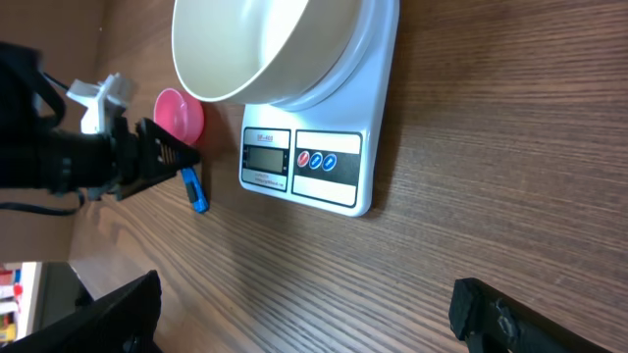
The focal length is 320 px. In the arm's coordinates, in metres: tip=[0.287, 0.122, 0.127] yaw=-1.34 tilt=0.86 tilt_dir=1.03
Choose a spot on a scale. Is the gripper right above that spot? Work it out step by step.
Scale: at (310, 133)
Spot straight below the gripper: (451, 253)
Error right in the image ≈ -0.099 m
Error up in the image ≈ 0.089 m
Image right, in the arm's axes = (cos(yaw), sin(yaw)) = (cos(-1.34), sin(-1.34)) = (0.229, -0.973)
Image up, in the arm's axes = (-sin(yaw), cos(yaw)) = (0.973, 0.229)
Move = error right · image right + error up · image up = -0.099 · (0.229, -0.973) + 0.089 · (0.973, 0.229) = (0.064, 0.117) m
Goal = tip + move = (0.287, 0.122) + (0.064, 0.117) = (0.351, 0.239) m
Length of the move = √(0.064² + 0.117²) = 0.133 m
Lined up (within 0.02 m)? 0.133 ≥ 0.02, so no
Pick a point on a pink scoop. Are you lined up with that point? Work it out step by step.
Pink scoop: at (180, 118)
Spot straight below the gripper: (451, 253)
Error right in the image ≈ -0.316 m
Error up in the image ≈ 0.145 m
Image right, in the arm's axes = (cos(yaw), sin(yaw)) = (cos(-1.34), sin(-1.34)) = (0.229, -0.973)
Image up, in the arm's axes = (-sin(yaw), cos(yaw)) = (0.973, 0.229)
Move = error right · image right + error up · image up = -0.316 · (0.229, -0.973) + 0.145 · (0.973, 0.229) = (0.069, 0.341) m
Goal = tip + move = (0.287, 0.122) + (0.069, 0.341) = (0.356, 0.463) m
Length of the move = √(0.069² + 0.341²) = 0.348 m
Lined up (within 0.02 m)? 0.348 ≥ 0.02, so no
